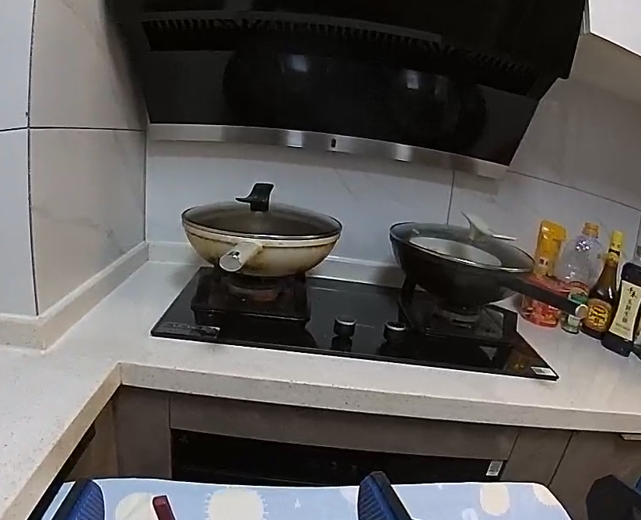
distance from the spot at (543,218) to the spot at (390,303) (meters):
0.550
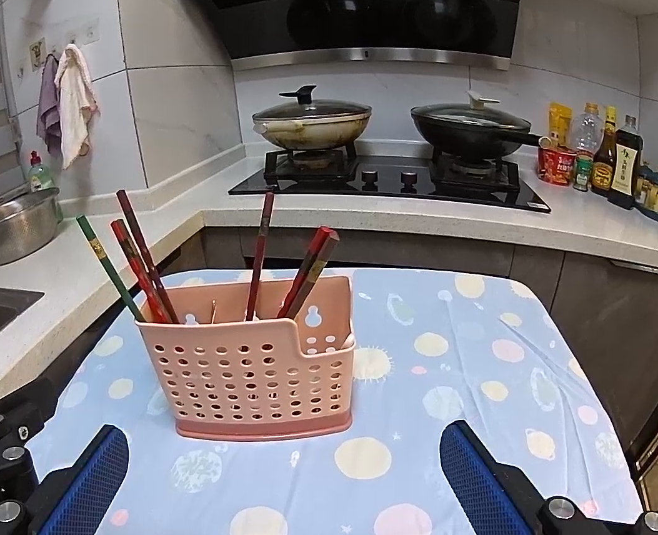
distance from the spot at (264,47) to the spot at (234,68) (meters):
0.153
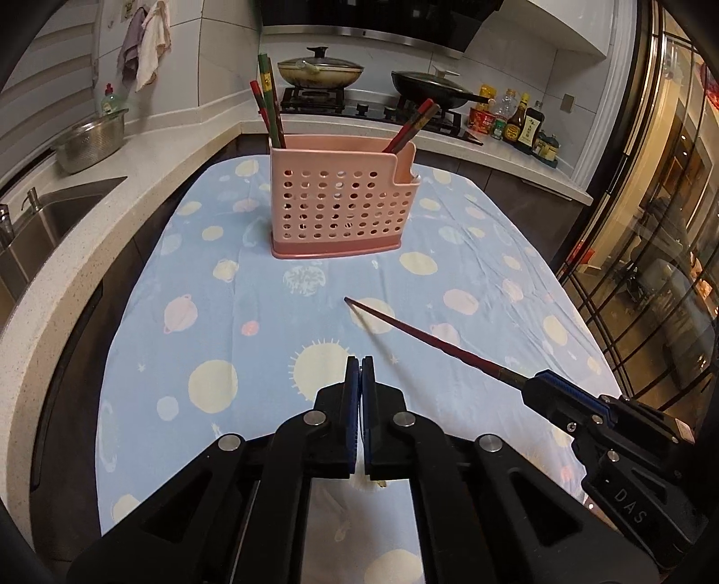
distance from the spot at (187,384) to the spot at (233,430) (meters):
0.065
